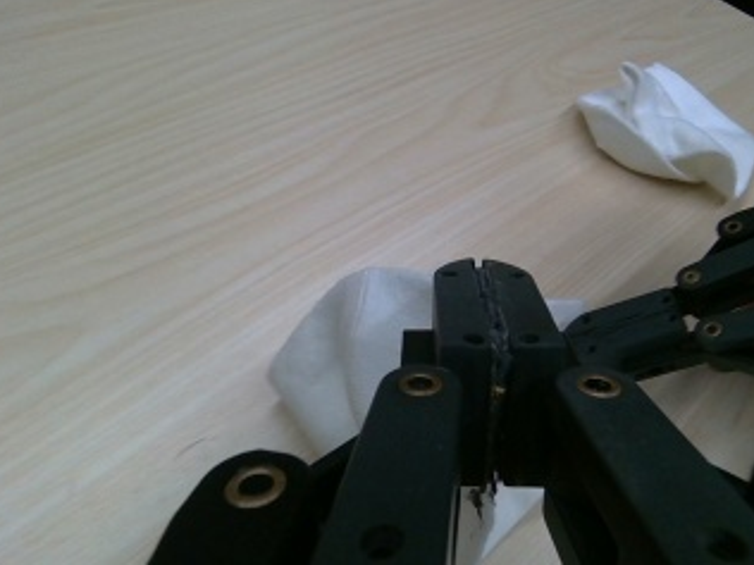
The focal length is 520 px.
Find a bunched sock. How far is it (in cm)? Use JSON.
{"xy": [666, 125], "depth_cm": 26.4}
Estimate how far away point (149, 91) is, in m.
0.25
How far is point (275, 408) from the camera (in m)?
0.17
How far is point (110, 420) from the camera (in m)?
0.16
